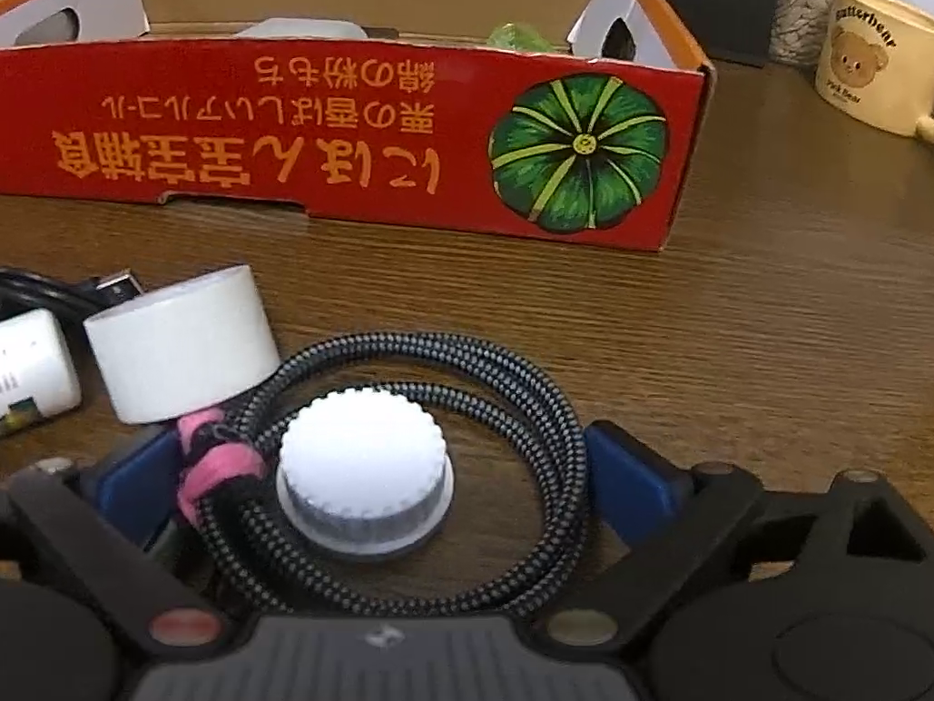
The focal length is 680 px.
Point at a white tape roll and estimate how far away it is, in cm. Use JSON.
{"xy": [186, 341], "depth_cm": 14.7}
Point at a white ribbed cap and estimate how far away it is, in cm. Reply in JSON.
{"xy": [363, 478], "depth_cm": 12.4}
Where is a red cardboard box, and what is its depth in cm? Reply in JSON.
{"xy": [295, 142], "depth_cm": 22.8}
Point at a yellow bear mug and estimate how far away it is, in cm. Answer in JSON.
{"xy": [885, 60], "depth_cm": 32.0}
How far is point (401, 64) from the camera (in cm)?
20.3
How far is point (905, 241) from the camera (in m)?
0.242
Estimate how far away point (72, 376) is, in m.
0.161
